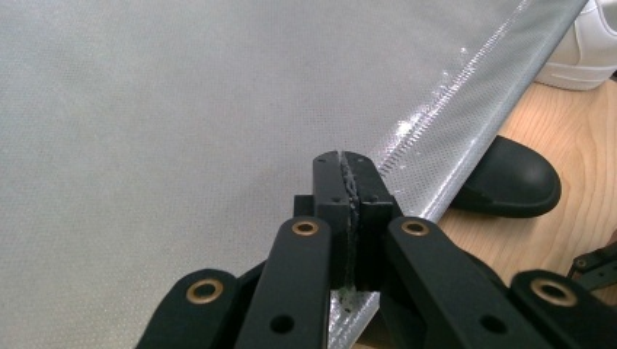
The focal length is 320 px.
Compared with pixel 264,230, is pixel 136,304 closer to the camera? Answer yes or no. yes
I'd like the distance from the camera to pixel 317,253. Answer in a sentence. Pixel 317,253 has a depth from the camera of 6.6 centimetres.
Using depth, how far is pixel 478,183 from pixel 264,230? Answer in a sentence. The direct distance between pixel 478,183 and pixel 264,230 works out to 23.5 centimetres.
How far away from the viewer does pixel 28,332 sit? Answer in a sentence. Pixel 28,332 appears at a camera distance of 10.5 centimetres.
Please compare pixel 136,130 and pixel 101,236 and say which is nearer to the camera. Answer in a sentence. Comparing how far pixel 136,130 and pixel 101,236 are from the camera, the nearer is pixel 101,236.
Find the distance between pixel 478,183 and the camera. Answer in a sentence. Pixel 478,183 appears at a camera distance of 29.1 centimetres.
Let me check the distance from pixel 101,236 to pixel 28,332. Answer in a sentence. The direct distance between pixel 101,236 and pixel 28,332 works out to 3.7 centimetres.
